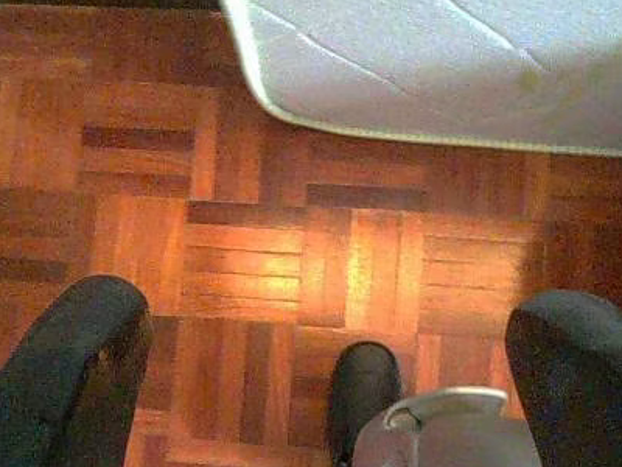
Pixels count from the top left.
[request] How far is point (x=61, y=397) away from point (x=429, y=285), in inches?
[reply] ~23.8 inches.
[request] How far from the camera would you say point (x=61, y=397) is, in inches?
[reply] ~2.5 inches.
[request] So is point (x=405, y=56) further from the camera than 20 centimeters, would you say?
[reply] Yes.
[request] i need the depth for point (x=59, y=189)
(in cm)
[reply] ~67.6 centimeters.
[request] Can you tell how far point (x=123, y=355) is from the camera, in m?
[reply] ~0.085 meters.
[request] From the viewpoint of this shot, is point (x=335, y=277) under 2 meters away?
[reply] Yes.
